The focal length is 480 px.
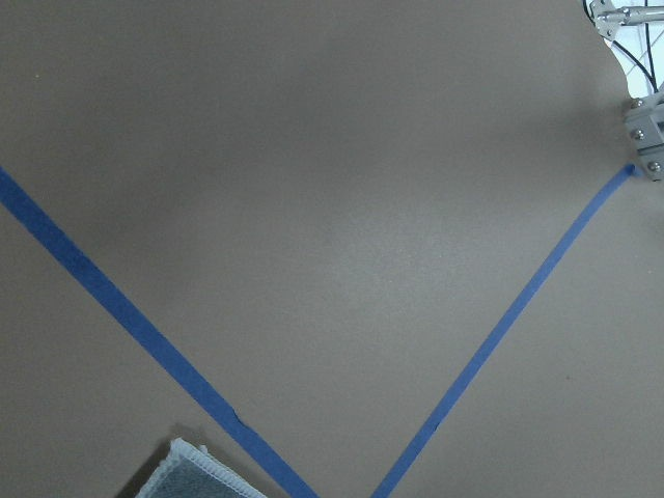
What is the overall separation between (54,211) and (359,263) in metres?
0.16

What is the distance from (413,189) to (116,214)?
0.17 m

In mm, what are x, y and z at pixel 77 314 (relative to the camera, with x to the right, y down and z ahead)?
(-116, 29, 219)

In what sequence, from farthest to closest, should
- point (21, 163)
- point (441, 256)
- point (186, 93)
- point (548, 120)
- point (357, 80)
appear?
point (548, 120) → point (441, 256) → point (357, 80) → point (186, 93) → point (21, 163)

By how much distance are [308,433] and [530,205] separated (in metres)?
0.22

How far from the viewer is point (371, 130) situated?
0.29m

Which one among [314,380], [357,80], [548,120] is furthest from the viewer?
[548,120]

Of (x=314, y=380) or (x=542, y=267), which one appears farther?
(x=542, y=267)

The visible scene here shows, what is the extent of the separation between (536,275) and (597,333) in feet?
0.26

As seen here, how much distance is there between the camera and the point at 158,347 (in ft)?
0.76

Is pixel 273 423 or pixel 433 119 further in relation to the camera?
pixel 433 119

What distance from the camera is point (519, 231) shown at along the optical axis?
342 mm

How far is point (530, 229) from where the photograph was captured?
0.35 meters

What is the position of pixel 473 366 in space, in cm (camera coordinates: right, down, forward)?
(9.3, 7.6, 31.8)

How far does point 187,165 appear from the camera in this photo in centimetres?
24.4

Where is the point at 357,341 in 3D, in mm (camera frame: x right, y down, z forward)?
(15, 53, 281)

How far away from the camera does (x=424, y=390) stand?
0.30 meters

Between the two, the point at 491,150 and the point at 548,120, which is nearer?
the point at 491,150

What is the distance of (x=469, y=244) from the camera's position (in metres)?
0.32

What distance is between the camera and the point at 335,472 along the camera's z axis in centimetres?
27.0

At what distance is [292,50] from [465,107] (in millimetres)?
126

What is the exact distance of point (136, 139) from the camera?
234 mm

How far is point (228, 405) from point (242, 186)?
0.374 ft
